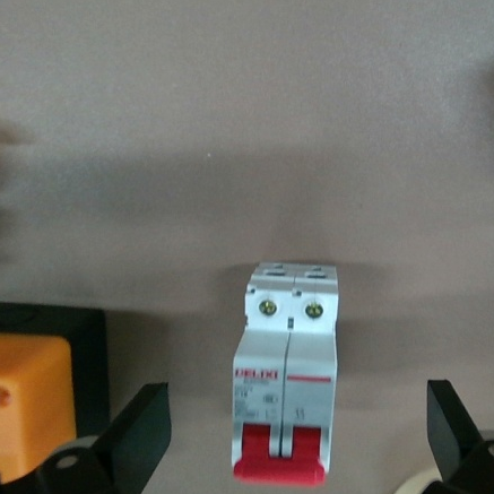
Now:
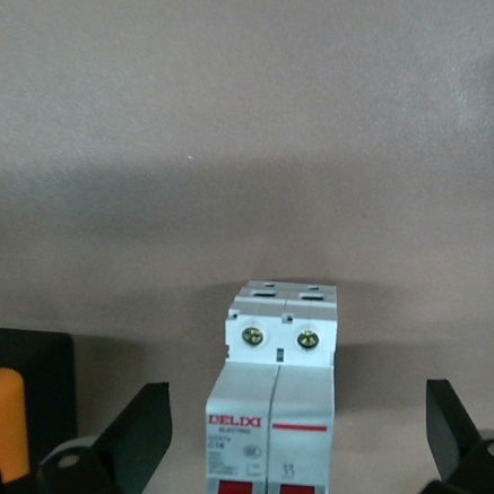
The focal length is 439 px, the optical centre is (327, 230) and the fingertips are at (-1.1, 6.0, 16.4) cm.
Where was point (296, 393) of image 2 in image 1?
[305, 353]
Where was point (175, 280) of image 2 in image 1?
[196, 262]
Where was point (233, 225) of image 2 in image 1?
[246, 214]
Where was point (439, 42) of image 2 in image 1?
[425, 56]
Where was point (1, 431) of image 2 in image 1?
[54, 389]
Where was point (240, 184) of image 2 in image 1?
[252, 179]
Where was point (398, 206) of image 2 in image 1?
[390, 197]
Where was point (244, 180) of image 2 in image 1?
[256, 175]
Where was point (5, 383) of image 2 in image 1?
[54, 349]
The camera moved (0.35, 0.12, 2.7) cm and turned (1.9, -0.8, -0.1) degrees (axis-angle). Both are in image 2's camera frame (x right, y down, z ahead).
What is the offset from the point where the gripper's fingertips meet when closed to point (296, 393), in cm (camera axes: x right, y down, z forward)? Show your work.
Match in image 1: (305, 353)
Lens distortion: small
With the camera's turn undone = (305, 353) rotated by (-1.9, 0.8, 0.1) degrees = (311, 369)
Parallax in y = 369 − 393 = -24 px
Pixels from centre = 369 − 230 = 139 px
Depth = (focal length × move down − pixels from centre × move ahead) ÷ parallax = (439 × 0.12 − 139 × 2.7) ÷ (-24) = (52.68 − 375.3) ÷ (-24) = -322.62 ÷ (-24) = 13.4 cm
Right of the camera = (x − centre x) × depth ÷ focal length = (296 − 327) × 13.4 ÷ 439 = -0.9 cm
Down from the camera = (y − centre y) × depth ÷ focal length = (393 − 230) × 13.4 ÷ 439 = 5.0 cm
From the fingertips = (right, down, depth) − fingertips = (-0.9, 5.0, 13.4) − (-1.1, 6.0, 16.4) = (0.2, -1.0, -3.0) cm
Is that point where the fingertips would close? maybe
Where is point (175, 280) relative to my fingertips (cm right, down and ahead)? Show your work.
Match in image 1: (196, 262)
Lens distortion: small
With the camera's turn undone = (196, 262) rotated by (-1.9, 0.8, 0.1) degrees = (202, 276)
Parallax in x = 202 − 175 = 27 px
Pixels from centre = 202 − 327 = -125 px
Depth = (focal length × move right − pixels from centre × move ahead) ÷ parallax = (439 × 0.35 − (-125) × 2.7) ÷ 27 = (153.65 − (-337.5)) ÷ 27 = 491.15 ÷ 27 = 18.2 cm
Right of the camera = (x − centre x) × depth ÷ focal length = (175 − 327) × 18.2 ÷ 439 = -6.3 cm
Down from the camera = (y − centre y) × depth ÷ focal length = (280 − 230) × 18.2 ÷ 439 = 2.1 cm
From the fingertips = (right, down, depth) − fingertips = (-6.3, 2.1, 18.2) − (-1.1, 6.0, 16.4) = (-5.2, -3.9, 1.8) cm
Is that point where the fingertips would close? no
